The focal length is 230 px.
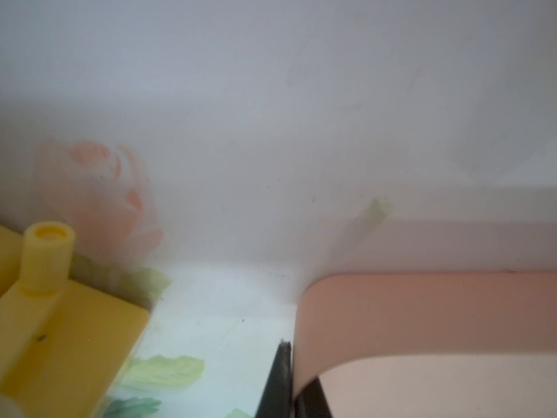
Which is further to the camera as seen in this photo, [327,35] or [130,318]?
[130,318]

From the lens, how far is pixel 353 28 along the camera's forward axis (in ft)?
0.209

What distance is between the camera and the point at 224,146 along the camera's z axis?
0.257 feet

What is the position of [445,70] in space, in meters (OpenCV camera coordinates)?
(0.048, -0.037, 0.065)

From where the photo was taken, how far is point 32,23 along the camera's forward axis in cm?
6.7

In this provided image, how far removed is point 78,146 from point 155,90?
0.106ft

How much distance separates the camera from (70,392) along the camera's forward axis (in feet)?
0.250

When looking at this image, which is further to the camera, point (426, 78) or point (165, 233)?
point (165, 233)

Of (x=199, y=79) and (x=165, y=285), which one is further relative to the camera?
(x=165, y=285)

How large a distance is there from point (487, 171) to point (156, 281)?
13.3 cm

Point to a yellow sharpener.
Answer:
[53, 325]

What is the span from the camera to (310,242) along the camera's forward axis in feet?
0.297

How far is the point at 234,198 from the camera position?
3.37 inches

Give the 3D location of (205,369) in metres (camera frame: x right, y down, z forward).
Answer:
(-0.039, 0.082, 0.128)

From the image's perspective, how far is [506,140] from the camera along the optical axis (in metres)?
0.072

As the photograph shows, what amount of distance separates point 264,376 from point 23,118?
143 millimetres

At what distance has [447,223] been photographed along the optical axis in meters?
0.085

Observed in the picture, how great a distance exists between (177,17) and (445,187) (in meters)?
0.095
